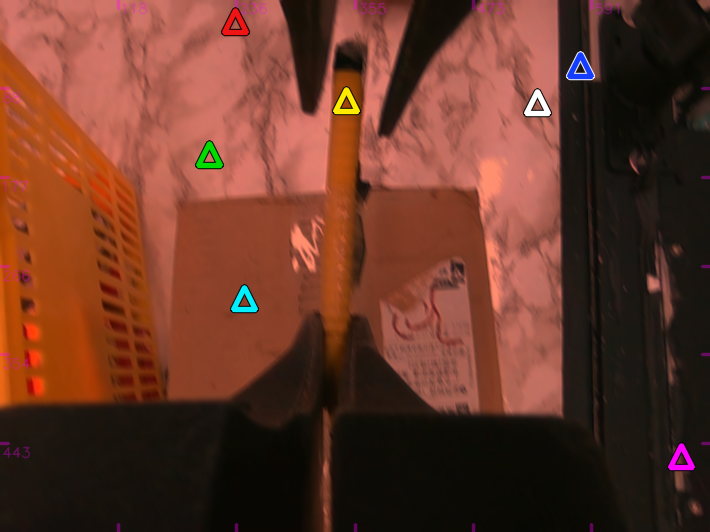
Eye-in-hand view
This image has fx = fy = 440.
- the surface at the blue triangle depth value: 19.3 inches
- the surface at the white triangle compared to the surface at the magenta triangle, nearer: The surface at the magenta triangle
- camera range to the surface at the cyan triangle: 9.9 inches
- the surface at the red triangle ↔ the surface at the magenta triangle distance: 25.9 inches
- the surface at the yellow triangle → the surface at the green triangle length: 15.3 inches
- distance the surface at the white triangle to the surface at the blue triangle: 2.9 inches
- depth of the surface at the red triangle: 20.2 inches
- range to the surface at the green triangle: 18.8 inches
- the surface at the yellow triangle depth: 5.2 inches
